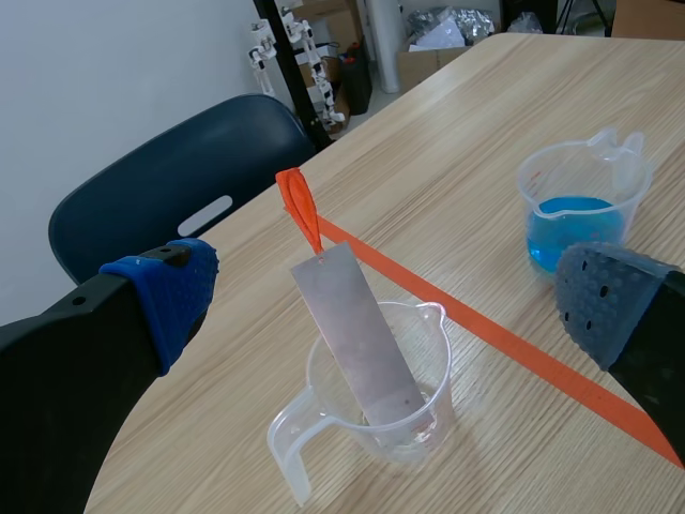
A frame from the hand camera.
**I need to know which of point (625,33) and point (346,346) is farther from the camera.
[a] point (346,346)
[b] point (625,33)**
b

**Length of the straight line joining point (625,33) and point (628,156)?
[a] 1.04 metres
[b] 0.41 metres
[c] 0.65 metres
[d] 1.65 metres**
c

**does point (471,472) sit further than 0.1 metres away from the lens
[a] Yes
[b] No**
a

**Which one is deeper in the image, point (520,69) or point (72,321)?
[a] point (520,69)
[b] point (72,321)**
a

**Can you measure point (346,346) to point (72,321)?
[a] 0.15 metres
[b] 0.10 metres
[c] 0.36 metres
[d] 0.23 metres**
d

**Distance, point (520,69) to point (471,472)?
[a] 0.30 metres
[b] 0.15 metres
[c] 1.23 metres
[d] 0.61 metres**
d

